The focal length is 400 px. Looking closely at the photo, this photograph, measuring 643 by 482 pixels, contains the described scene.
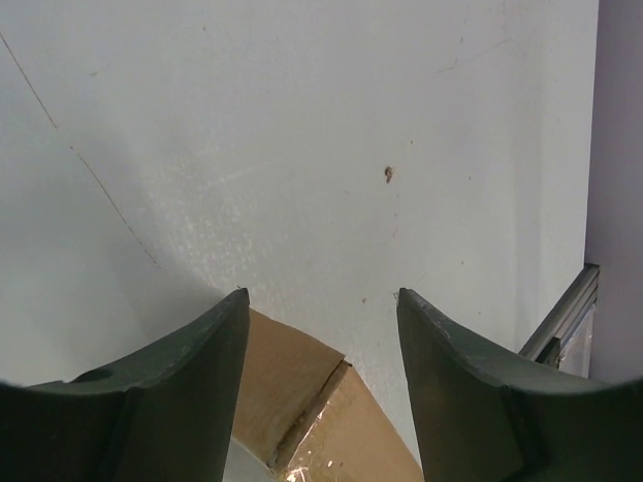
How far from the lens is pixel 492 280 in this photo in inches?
17.94

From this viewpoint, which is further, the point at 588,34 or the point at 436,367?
the point at 588,34

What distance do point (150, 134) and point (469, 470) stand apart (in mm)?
178

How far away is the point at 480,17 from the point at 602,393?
389mm

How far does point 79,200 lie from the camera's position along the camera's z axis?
170mm

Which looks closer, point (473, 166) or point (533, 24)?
point (473, 166)

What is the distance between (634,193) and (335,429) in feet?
2.363

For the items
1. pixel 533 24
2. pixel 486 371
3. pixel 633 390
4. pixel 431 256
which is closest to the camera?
pixel 633 390

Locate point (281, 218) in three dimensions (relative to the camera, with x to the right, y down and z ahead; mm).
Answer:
(-24, -14, 242)

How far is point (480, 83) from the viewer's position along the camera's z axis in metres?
0.365

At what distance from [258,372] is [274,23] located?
0.179 metres

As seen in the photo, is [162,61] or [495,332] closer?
[162,61]

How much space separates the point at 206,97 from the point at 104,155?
5.6 cm

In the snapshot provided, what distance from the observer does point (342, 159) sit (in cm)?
26.6

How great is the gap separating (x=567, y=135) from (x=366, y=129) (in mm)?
398

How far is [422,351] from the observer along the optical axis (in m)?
0.110

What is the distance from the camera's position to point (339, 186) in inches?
10.61

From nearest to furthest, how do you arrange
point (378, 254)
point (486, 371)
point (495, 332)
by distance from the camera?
point (486, 371)
point (378, 254)
point (495, 332)

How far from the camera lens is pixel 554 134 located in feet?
1.655

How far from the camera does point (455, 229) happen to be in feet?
1.249

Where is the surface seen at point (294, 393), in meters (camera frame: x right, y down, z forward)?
(-0.011, 0.061, 0.161)

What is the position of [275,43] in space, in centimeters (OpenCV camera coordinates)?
(-2.5, -10.7, 21.8)

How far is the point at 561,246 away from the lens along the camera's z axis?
59.8 cm
